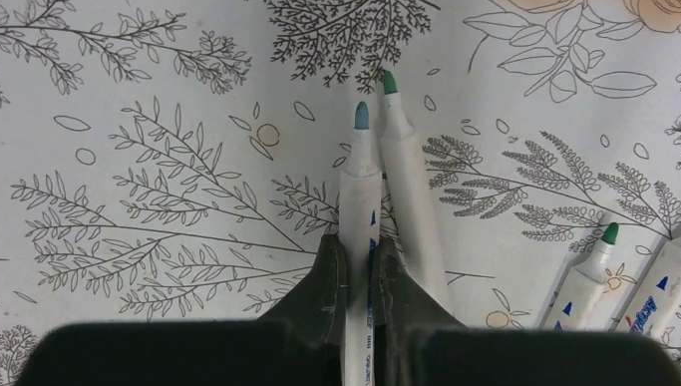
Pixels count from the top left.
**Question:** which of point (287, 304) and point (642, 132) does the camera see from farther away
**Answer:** Point (642, 132) is further away.

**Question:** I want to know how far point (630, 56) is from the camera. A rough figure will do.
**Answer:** Close to 5 inches.

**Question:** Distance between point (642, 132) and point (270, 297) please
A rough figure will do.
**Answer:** Somewhere around 6 inches.

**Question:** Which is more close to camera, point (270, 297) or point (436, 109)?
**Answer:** Point (436, 109) is nearer the lens.

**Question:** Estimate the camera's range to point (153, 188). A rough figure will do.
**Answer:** Roughly 6 inches from the viewpoint.

